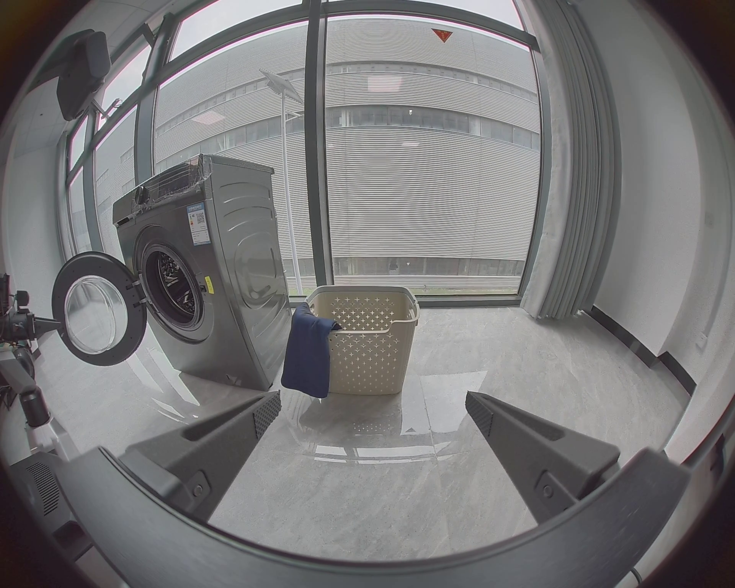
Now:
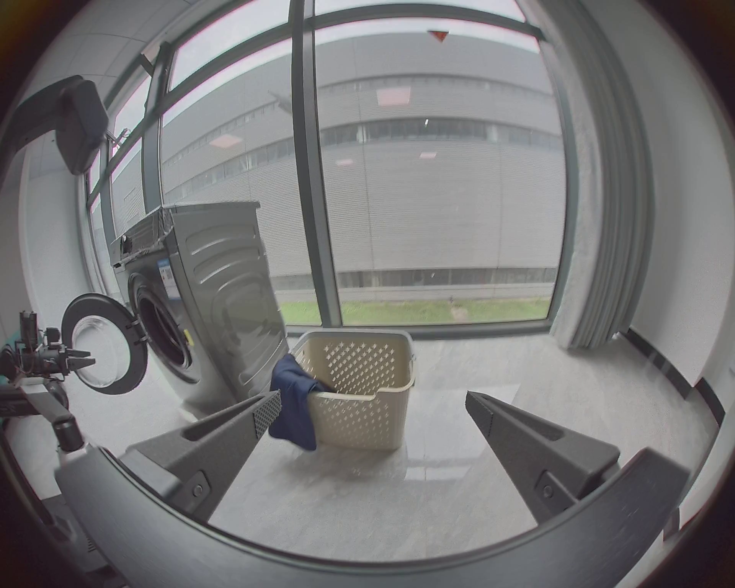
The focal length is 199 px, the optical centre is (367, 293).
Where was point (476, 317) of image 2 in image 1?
[455, 290]
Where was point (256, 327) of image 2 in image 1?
[267, 284]
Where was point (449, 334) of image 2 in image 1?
[432, 304]
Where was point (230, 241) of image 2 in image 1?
[251, 199]
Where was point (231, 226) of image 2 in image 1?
[252, 185]
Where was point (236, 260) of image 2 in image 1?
[255, 217]
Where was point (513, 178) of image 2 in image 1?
[493, 170]
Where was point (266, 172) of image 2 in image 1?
[270, 146]
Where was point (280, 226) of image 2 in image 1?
[280, 197]
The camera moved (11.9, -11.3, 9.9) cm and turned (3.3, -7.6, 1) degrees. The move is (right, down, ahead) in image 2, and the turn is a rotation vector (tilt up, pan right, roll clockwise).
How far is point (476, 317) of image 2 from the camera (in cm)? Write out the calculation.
In image 1: (455, 290)
Lens distortion: too large to triangulate
Estimated depth ≈ 116.7 cm
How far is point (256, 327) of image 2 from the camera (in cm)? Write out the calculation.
In image 1: (267, 284)
Lens distortion: too large to triangulate
Estimated depth ≈ 67.6 cm
